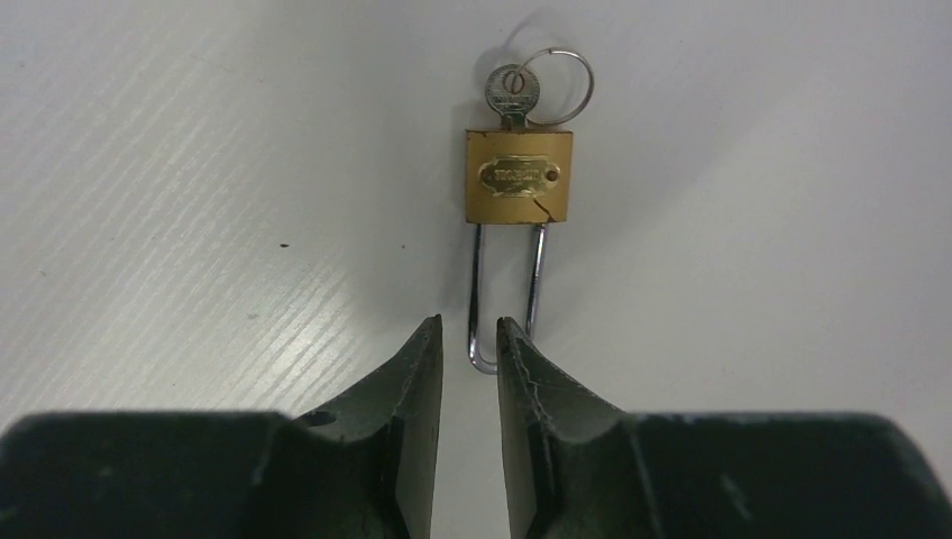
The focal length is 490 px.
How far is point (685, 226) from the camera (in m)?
0.164
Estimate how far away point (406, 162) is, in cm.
14.0
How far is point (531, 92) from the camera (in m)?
0.136
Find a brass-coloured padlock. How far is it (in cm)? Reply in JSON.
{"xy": [516, 160], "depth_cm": 13.4}
